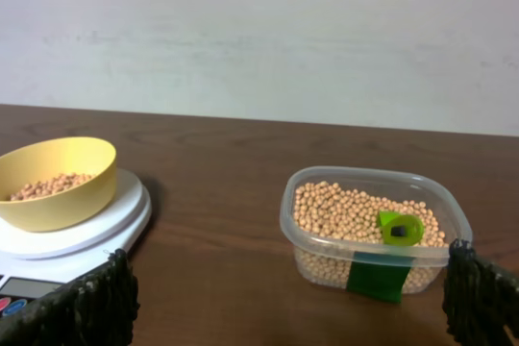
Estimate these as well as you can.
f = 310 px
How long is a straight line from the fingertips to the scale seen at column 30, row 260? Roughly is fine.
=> 12 inches.
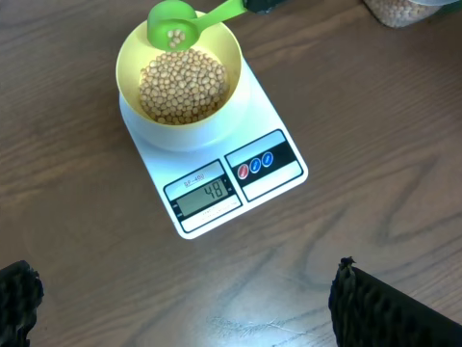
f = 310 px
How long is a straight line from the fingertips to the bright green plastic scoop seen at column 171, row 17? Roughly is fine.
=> 9 inches.
